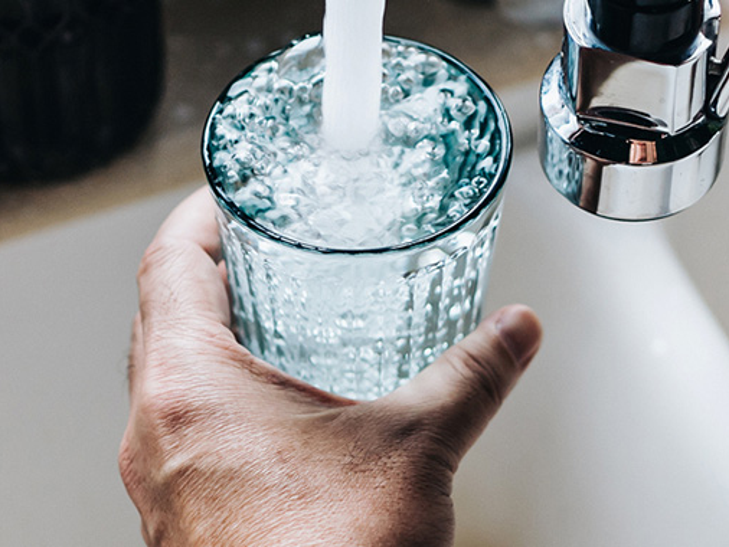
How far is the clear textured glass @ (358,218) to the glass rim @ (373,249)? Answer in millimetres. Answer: Around 15 mm.
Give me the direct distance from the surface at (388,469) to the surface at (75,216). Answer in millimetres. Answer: Around 226 mm.
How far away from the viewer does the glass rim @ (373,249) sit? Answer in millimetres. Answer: Around 542 mm.
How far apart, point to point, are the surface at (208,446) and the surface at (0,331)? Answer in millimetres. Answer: Around 198 mm.
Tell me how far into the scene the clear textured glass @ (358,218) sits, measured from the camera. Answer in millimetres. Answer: Around 554 mm.
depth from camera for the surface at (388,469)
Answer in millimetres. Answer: Around 602 mm.
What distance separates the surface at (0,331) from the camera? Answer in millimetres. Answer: Around 778 mm.
